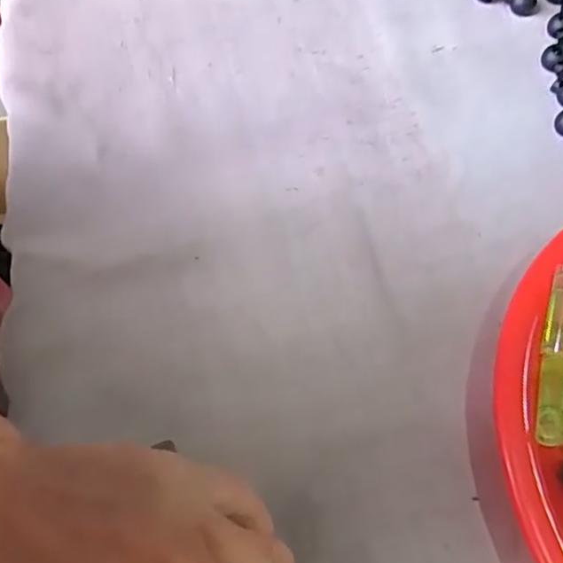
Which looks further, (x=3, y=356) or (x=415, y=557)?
(x=3, y=356)

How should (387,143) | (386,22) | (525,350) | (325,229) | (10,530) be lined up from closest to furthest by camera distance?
1. (10,530)
2. (525,350)
3. (325,229)
4. (387,143)
5. (386,22)

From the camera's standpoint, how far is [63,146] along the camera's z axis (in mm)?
327

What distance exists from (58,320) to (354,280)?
5.42 inches

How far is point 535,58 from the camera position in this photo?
38.0 cm

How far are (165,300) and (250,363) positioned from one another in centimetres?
4.9

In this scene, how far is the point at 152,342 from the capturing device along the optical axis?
0.275 metres

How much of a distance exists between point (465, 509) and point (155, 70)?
282 mm

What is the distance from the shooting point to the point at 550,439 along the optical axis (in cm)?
25.0

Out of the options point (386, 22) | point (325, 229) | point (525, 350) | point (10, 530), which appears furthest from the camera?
point (386, 22)

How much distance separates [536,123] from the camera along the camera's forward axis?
1.172 ft

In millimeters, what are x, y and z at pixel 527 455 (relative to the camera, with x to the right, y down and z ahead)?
(104, 74, 265)

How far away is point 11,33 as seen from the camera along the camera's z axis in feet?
1.174

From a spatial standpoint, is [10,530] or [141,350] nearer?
[10,530]

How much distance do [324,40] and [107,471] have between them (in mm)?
291

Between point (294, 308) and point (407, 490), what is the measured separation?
93 mm

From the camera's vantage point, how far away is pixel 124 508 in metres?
0.192

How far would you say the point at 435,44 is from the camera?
15.04 inches

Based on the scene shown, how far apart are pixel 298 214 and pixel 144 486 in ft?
0.531

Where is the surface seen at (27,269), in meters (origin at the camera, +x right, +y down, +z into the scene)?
(-0.117, -0.005, 0.285)

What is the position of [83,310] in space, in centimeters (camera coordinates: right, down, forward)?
(-8.9, 1.3, 27.7)

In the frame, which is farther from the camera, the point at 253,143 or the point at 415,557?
the point at 253,143

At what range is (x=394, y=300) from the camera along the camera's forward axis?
0.297 meters
